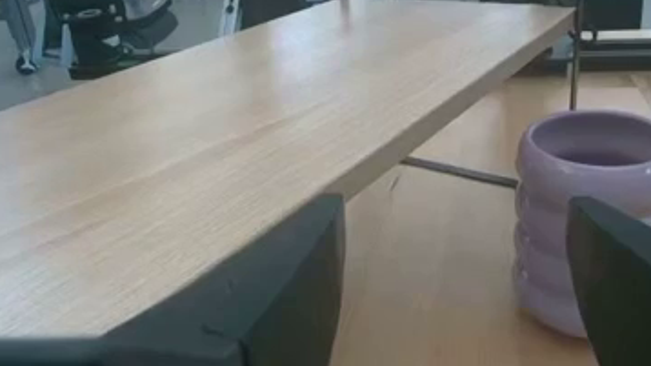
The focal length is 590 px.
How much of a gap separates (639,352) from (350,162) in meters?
0.14

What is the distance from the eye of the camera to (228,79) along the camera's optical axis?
318mm

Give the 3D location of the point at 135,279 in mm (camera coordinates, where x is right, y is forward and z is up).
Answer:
(-49, 164, -25)

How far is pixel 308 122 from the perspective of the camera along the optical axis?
0.825 feet

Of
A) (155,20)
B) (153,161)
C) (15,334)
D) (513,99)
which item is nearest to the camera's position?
(15,334)

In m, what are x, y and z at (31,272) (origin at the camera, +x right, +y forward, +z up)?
(-0.079, 0.173, -0.024)

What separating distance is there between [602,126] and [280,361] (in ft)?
0.96

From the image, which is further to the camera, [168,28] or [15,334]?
[168,28]

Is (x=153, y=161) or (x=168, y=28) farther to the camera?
(x=168, y=28)

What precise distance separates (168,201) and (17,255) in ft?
0.14

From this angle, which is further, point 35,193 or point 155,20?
point 155,20

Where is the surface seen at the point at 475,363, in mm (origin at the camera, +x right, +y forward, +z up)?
(81, 318, -96)

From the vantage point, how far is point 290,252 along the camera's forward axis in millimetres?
86

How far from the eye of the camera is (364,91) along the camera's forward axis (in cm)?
28.1

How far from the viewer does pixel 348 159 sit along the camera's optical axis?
217 mm

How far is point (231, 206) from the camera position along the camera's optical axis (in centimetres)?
19.4

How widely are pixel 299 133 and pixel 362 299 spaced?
0.550ft

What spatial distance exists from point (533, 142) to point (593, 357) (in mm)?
119

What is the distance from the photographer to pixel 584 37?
0.72 metres

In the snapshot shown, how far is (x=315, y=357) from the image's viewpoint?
0.09 m

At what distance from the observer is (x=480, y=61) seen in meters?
0.31

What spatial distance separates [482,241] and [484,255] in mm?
18

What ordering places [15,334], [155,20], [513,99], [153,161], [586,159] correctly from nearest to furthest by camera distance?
[15,334] → [153,161] → [586,159] → [513,99] → [155,20]
